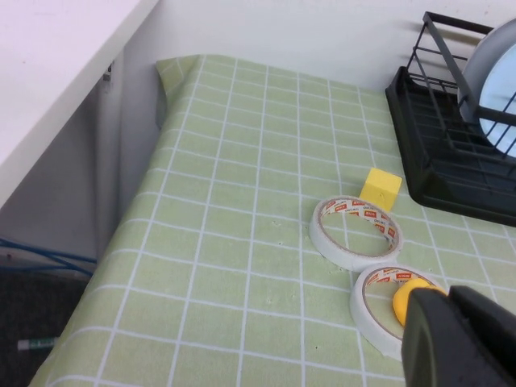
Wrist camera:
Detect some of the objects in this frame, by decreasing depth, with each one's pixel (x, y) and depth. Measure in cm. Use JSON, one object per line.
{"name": "gray plate", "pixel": [493, 46], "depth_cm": 63.5}
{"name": "light blue plate", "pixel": [499, 86], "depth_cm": 63.1}
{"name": "black dish rack", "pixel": [449, 164], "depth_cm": 58.3}
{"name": "yellow block", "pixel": [380, 188], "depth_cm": 51.4}
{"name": "white tape roll", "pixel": [339, 255], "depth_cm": 46.0}
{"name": "white tape roll", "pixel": [389, 343], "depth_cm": 39.6}

